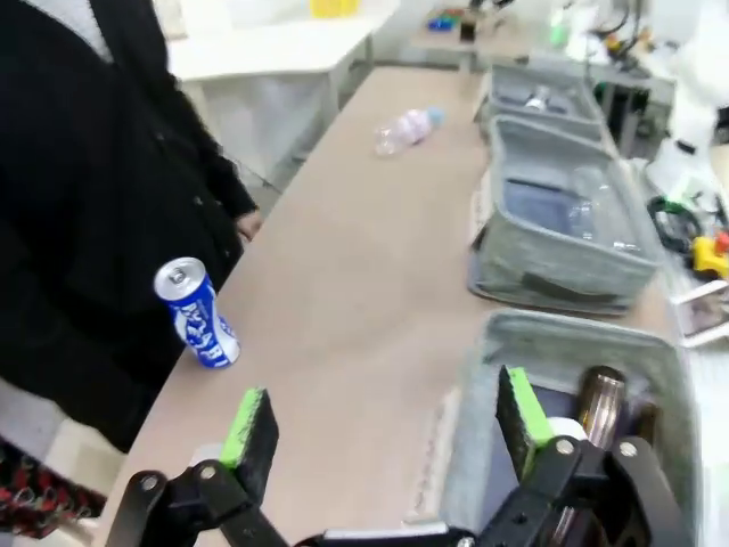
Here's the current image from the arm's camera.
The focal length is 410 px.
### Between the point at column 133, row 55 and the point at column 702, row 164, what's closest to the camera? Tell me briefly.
Looks like the point at column 133, row 55.

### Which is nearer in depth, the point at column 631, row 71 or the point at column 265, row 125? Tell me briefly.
It's the point at column 631, row 71.

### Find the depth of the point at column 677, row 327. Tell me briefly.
The point at column 677, row 327 sits about 57.5 centimeters away.

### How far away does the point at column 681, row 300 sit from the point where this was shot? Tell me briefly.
It's roughly 59.4 centimeters from the lens.

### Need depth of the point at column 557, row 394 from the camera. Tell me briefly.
39.0 centimeters from the camera.

